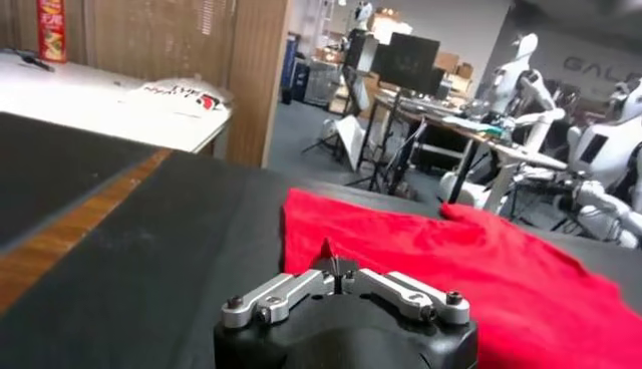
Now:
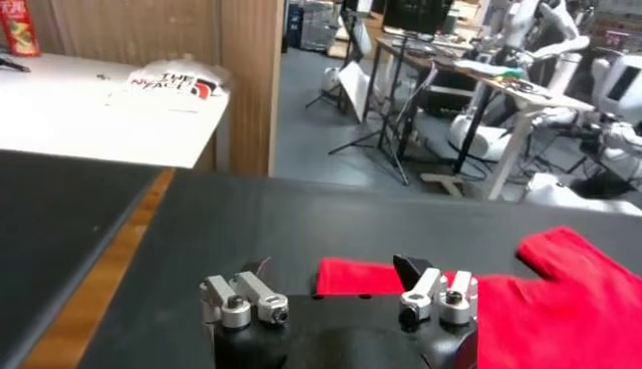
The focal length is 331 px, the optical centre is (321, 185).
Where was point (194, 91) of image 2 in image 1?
[199, 101]
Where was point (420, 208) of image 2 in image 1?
[391, 205]
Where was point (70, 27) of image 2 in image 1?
[97, 44]
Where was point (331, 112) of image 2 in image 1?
[326, 158]
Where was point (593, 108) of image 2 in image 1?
[566, 166]
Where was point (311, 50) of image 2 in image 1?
[313, 104]
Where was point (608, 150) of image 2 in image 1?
[582, 208]
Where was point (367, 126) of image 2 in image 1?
[360, 174]
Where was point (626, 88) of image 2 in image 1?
[596, 153]
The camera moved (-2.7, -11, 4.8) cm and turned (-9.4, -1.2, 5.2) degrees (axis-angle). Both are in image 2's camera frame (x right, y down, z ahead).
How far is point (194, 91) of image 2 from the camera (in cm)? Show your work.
In image 1: (199, 101)
Lens distortion: small
Corrected for the turn = (199, 101) rotated by (9.4, 1.2, -5.2) degrees = (190, 53)
Disparity in y = 53 − 91 = -38 px
Pixels from centre = 53 − 185 = -132 px
Depth = (focal length × move down − pixels from centre × move ahead) / disparity = (331 × (-11) − (-132) × 4.8) / (-38) = (-3641 − (-633.6)) / (-38) = -3007.4 / (-38) = 79.1 cm
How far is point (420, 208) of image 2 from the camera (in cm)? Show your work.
In image 1: (391, 205)
Lens distortion: small
Corrected for the turn = (391, 205) rotated by (9.4, 1.2, -5.2) degrees = (398, 144)
Disparity in y = 144 − 208 = -64 px
Pixels from centre = 144 − 185 = -41 px
Depth = (focal length × move down − pixels from centre × move ahead) / disparity = (331 × (-11) − (-41) × 4.8) / (-64) = (-3641 − (-196.8)) / (-64) = -3444.2 / (-64) = 53.8 cm
